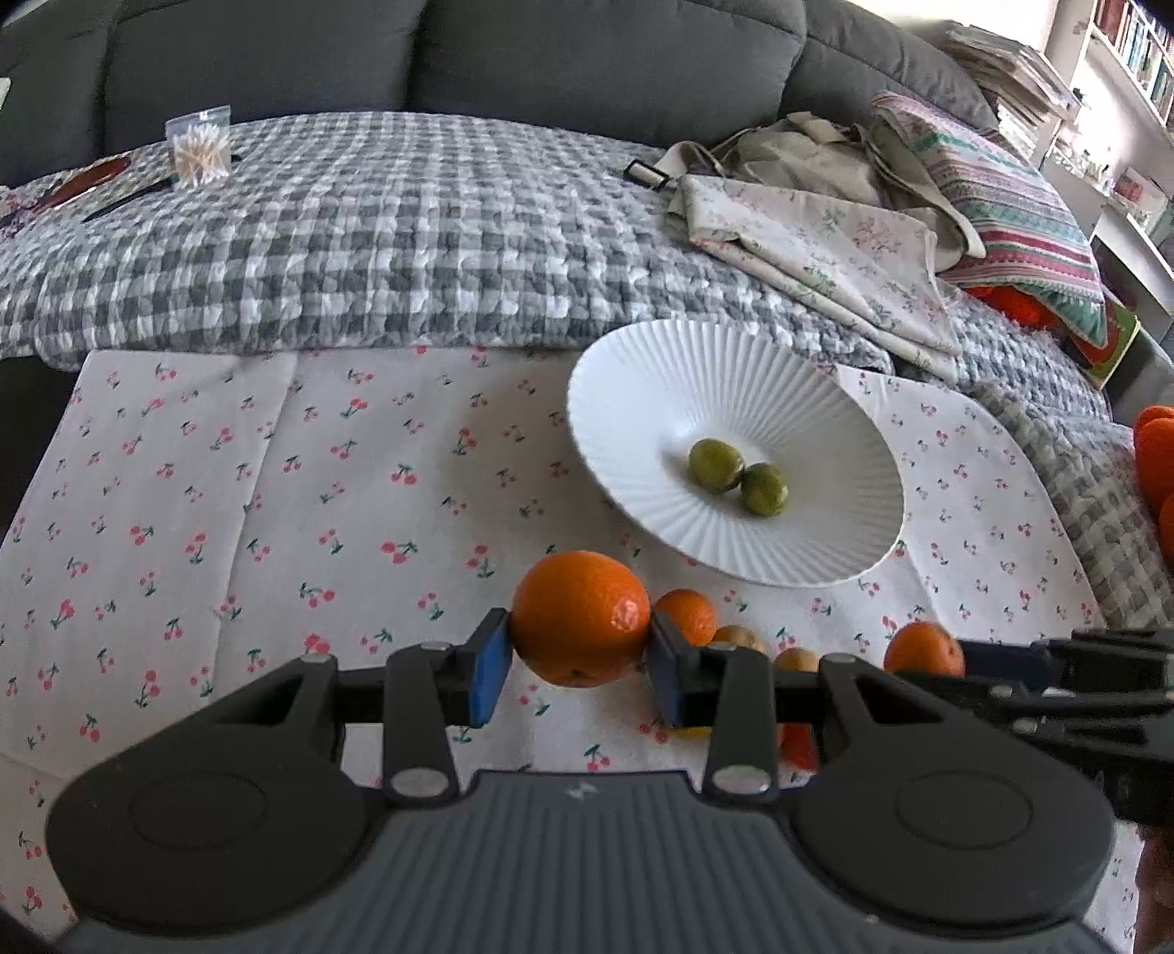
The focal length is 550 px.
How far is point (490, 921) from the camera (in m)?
0.04
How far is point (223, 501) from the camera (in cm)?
25.3
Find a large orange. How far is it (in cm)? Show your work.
Pixel: (580, 617)
Edges: (511, 619), (650, 619)
Size in pixels = 650 - 511 = 139 px
Real size ≈ 3.5 cm
Depth = focal length · real size / size in pixels = 550 · 3.5 / 139 = 13.8 cm
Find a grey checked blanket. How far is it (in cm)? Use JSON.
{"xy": [367, 235], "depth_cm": 33.8}
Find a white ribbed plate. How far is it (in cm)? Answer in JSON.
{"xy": [734, 382], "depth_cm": 36.2}
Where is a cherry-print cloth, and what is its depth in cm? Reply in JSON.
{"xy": [221, 514], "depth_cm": 24.7}
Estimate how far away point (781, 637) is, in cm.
26.2
